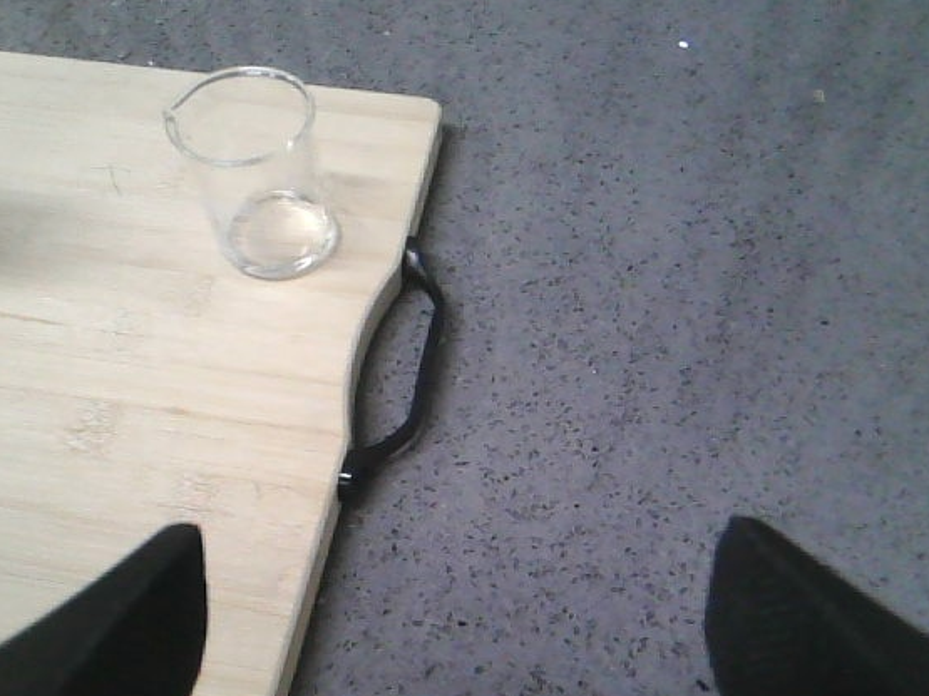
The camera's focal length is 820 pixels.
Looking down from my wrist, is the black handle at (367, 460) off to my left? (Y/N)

Y.

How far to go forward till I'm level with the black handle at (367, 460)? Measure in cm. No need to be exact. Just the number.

14

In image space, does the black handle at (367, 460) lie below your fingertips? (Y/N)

N.

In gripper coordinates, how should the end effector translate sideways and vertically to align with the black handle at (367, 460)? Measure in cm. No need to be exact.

left 3, down 6

